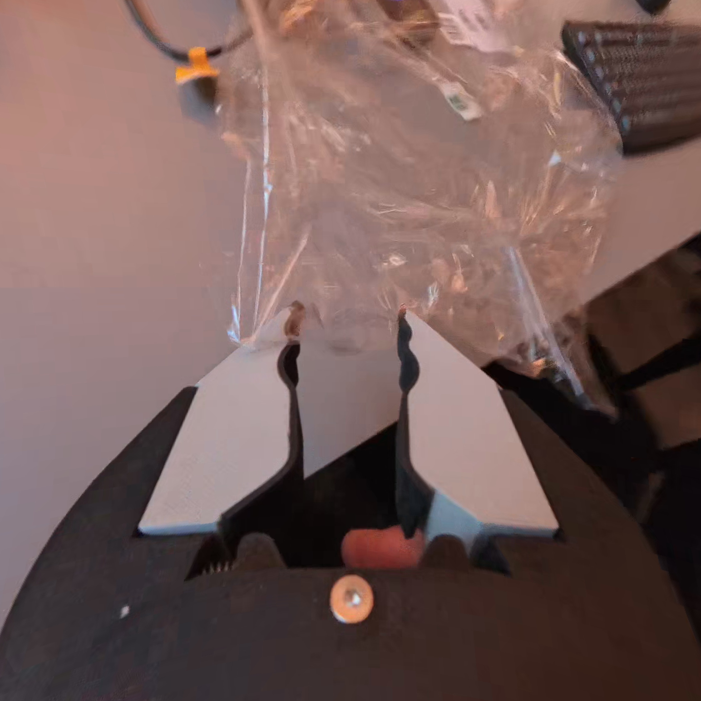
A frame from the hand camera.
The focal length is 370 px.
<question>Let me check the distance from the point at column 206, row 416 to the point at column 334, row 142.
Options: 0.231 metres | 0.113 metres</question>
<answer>0.231 metres</answer>
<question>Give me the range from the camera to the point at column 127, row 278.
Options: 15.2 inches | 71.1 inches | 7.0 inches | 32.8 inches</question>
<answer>7.0 inches</answer>
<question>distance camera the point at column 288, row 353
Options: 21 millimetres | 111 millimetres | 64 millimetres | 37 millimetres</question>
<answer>111 millimetres</answer>
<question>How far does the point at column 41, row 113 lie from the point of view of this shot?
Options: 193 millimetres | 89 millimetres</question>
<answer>193 millimetres</answer>
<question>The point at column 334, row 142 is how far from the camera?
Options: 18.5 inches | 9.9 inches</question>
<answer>9.9 inches</answer>
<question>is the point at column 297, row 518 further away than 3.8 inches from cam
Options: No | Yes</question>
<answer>Yes</answer>
